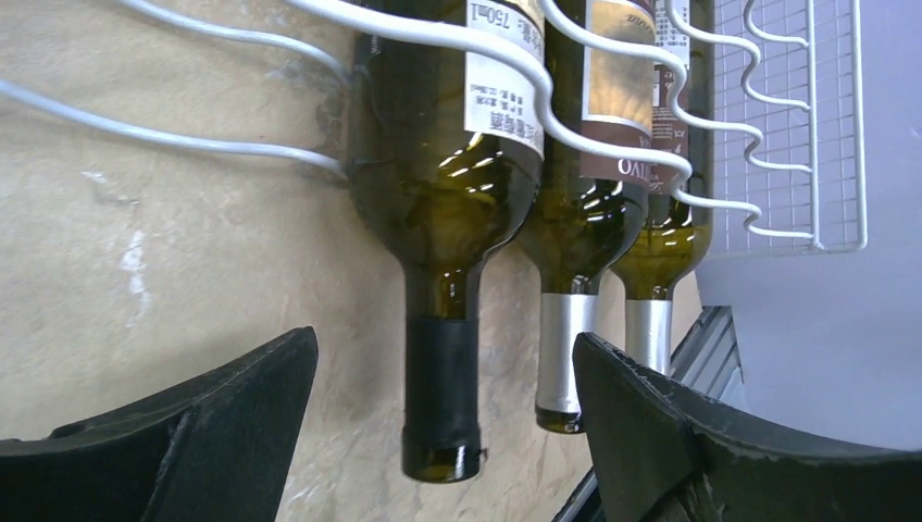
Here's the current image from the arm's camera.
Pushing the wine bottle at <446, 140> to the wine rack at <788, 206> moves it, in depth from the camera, farther
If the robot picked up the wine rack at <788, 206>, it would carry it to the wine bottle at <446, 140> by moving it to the left in the frame.
